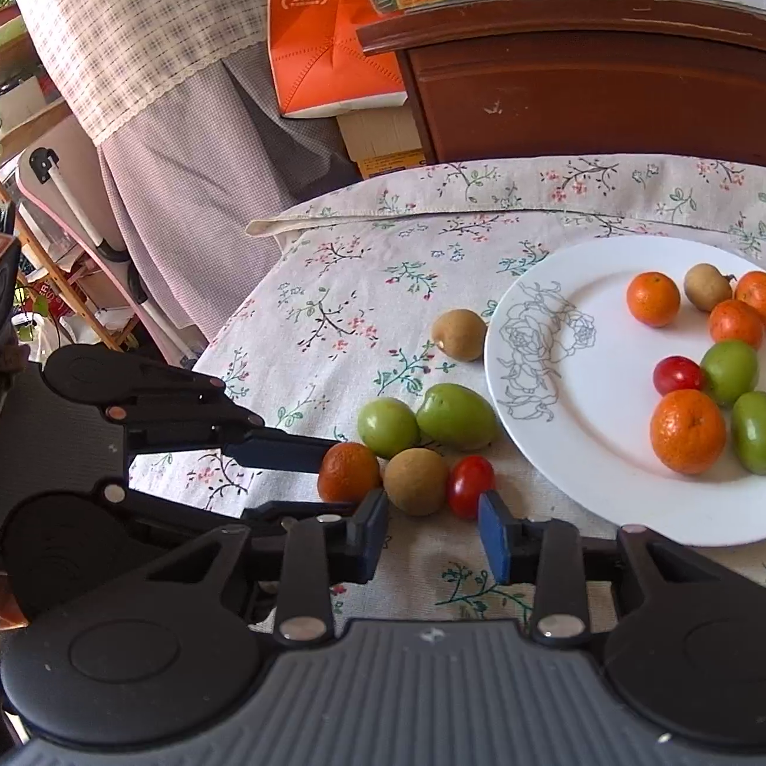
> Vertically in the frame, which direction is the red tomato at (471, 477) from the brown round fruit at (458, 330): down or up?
Down.
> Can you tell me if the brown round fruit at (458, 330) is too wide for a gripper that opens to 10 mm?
Yep.
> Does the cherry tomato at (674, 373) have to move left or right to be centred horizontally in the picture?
Left.
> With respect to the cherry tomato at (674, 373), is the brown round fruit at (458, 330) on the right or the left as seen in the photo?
Left.
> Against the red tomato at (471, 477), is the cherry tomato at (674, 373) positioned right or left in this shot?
Right.
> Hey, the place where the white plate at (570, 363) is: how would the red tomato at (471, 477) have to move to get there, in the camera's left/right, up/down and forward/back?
Right 54 mm; up 48 mm; forward 45 mm.
